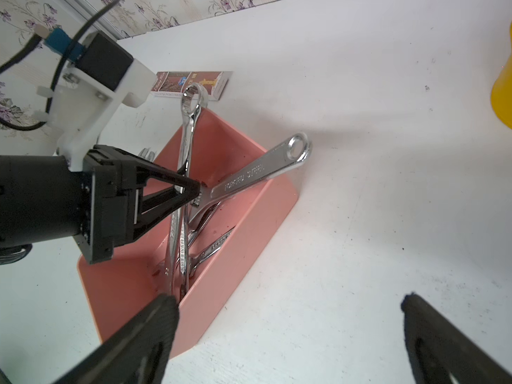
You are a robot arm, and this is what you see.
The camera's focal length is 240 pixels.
**In your own frame, how far and which ways do you need to move to touch the wrench at pixel (282, 158) (centimeters)? Roughly is fine.**
left 0 cm; up 1 cm; forward 12 cm

**In which direction and by how much should the end effector translate sideways to align with the box at pixel (121, 282)?
(A) right 20 cm (B) left 20 cm**
(B)

**Report the depth value at the box at pixel (121, 282).
(A) 55 cm (B) 29 cm**
(B)

